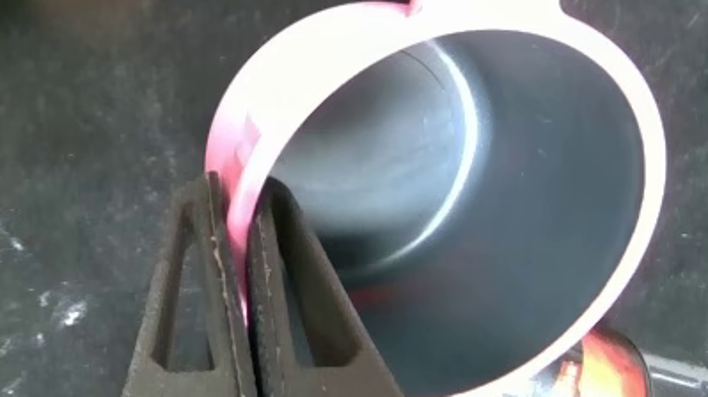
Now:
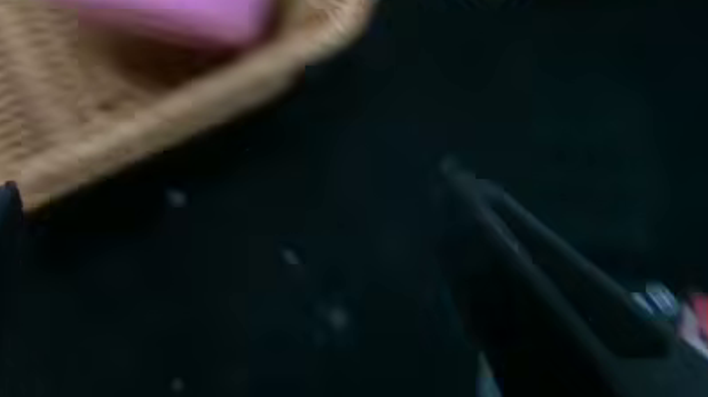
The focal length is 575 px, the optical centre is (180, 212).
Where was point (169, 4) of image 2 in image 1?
out of view
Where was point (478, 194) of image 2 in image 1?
on the gripper
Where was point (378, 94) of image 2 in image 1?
out of view
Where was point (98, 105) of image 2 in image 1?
out of view
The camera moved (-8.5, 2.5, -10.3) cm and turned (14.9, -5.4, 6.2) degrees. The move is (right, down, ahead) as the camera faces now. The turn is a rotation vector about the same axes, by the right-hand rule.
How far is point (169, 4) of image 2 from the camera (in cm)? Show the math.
In image 1: out of view, so can't triangulate
Depth ≈ 18.4 cm
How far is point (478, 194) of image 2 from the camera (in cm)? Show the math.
In image 1: it moves with the camera, so can't triangulate
Depth ≈ 10.6 cm
